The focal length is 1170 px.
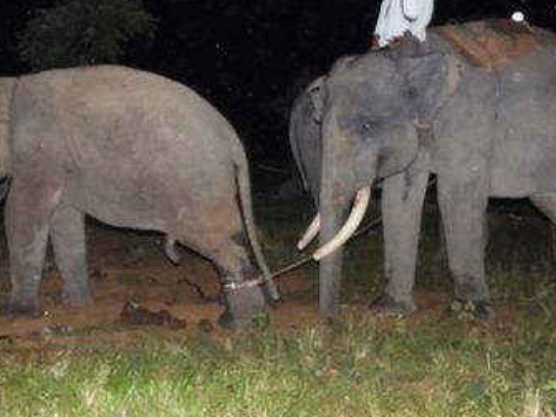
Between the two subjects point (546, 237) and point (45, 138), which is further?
point (546, 237)

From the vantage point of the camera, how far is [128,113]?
8.15 metres

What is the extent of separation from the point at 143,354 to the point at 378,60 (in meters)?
2.93

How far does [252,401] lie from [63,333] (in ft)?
8.63

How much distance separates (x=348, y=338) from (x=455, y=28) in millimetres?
3299

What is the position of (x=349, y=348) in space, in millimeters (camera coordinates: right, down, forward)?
(417, 817, 6909)

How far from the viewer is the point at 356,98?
26.9 ft

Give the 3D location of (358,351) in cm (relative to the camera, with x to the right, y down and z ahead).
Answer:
(46, 82, 676)

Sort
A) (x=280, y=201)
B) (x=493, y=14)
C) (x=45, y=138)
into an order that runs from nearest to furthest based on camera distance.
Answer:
(x=45, y=138)
(x=280, y=201)
(x=493, y=14)

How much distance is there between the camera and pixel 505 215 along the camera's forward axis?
1542 centimetres

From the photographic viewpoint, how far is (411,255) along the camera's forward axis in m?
8.66

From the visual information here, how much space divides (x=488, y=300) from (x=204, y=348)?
273 centimetres

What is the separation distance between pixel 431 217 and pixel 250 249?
6932 millimetres

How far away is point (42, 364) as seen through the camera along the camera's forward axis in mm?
6405

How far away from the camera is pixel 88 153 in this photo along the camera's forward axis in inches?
322

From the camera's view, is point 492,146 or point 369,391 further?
point 492,146

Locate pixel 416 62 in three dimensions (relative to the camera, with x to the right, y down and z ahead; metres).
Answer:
(0.96, -1.03, 8.39)

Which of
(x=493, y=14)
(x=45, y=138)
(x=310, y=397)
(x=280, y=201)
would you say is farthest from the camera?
(x=493, y=14)

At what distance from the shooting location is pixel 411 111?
27.4 feet

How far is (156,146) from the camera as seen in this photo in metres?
8.01

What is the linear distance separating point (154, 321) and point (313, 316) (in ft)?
3.78

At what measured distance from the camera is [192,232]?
8.04 meters

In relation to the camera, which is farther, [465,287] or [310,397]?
[465,287]
